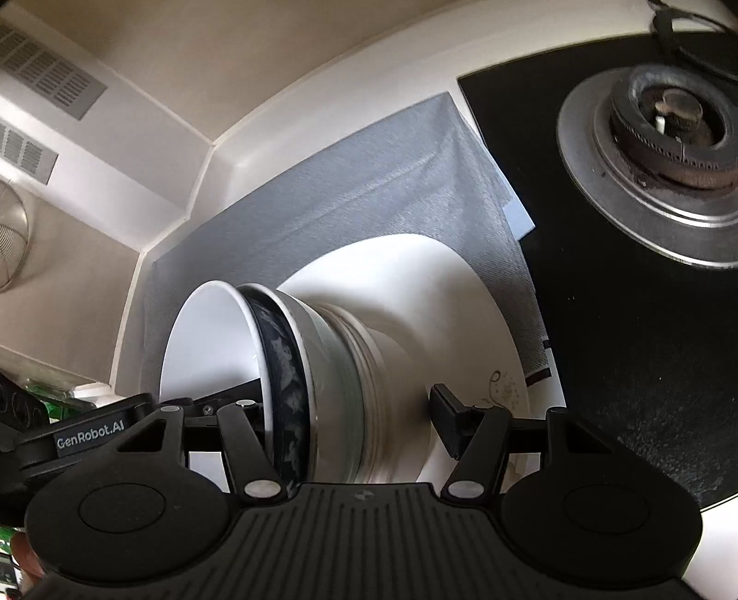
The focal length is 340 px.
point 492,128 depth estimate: 249 millimetres
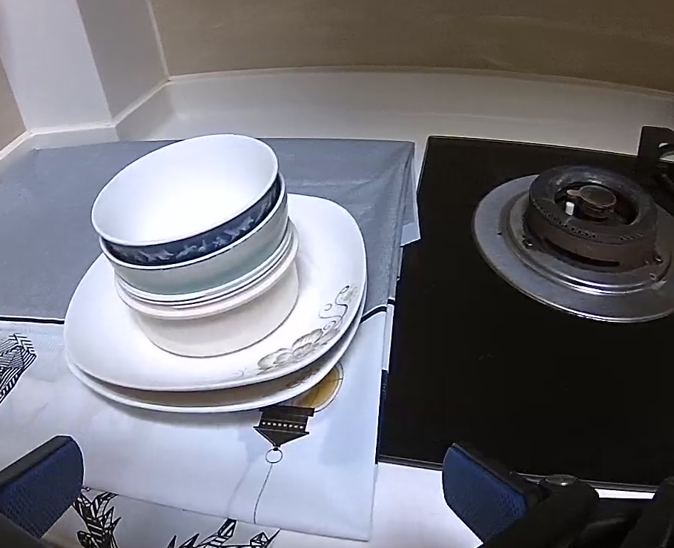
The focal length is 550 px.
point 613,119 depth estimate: 618 millimetres
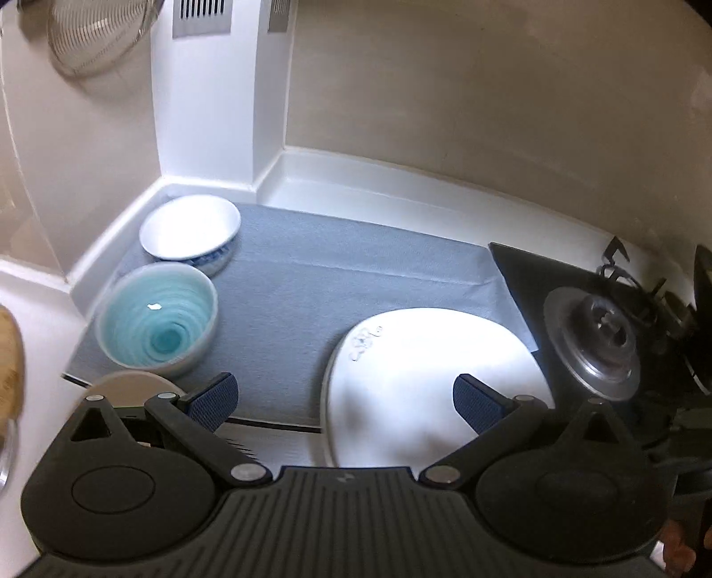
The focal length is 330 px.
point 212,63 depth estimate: 287 millimetres
